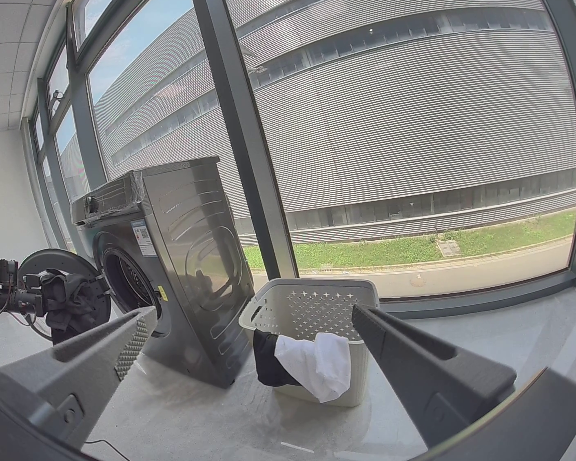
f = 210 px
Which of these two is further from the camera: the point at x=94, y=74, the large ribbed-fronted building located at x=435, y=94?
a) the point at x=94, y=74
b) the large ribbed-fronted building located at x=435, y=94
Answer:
a) the point at x=94, y=74
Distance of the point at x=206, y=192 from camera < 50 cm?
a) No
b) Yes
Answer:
a) No
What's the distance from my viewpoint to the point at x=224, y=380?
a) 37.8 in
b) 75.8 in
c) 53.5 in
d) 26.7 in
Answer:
d) 26.7 in
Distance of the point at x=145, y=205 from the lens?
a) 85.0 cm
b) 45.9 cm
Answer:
b) 45.9 cm
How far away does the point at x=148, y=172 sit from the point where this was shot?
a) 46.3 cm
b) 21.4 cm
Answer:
a) 46.3 cm
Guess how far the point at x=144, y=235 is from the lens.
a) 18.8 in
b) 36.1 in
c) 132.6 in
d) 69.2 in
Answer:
a) 18.8 in
